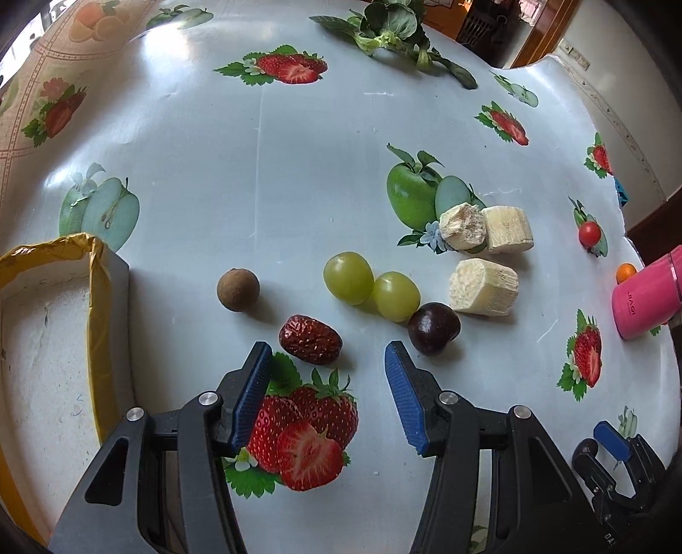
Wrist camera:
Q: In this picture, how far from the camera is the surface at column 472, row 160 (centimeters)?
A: around 18.5 cm
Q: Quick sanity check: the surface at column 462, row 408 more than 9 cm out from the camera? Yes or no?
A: no
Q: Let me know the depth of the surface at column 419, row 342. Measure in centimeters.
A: around 12.5 cm
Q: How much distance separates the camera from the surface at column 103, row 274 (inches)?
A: around 3.7 in
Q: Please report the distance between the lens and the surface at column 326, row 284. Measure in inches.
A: around 5.3 in
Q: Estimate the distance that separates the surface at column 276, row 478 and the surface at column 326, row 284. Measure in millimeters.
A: around 106 mm
